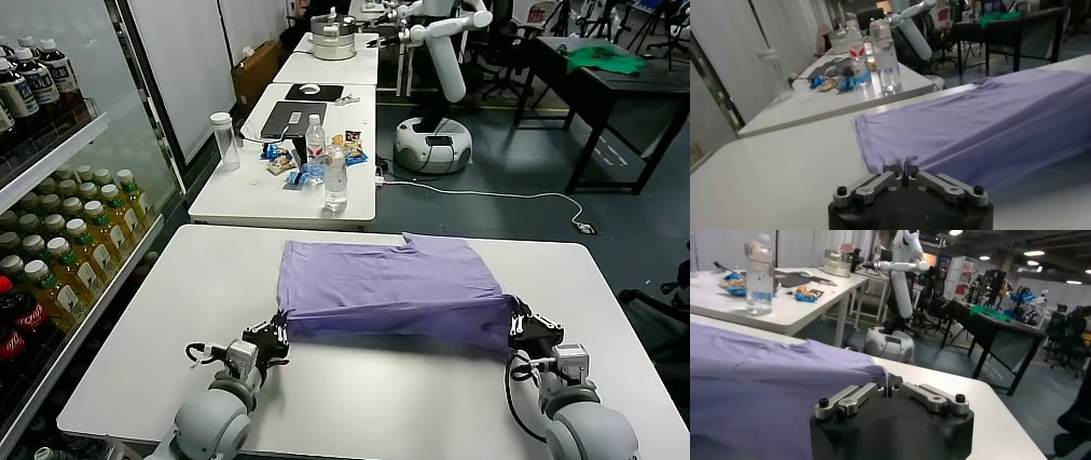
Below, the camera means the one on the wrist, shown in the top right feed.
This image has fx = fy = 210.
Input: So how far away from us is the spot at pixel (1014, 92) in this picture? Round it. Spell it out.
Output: forty-five centimetres
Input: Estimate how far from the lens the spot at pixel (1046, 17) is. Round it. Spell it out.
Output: two hundred four centimetres
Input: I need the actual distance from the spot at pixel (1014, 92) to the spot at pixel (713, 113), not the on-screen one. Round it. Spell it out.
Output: eighty-seven centimetres
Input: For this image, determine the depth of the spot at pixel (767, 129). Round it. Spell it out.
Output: fifty-seven centimetres
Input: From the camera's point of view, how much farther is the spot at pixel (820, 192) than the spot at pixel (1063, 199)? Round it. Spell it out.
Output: eight centimetres
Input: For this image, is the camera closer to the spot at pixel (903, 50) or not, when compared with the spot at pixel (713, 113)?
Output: nope
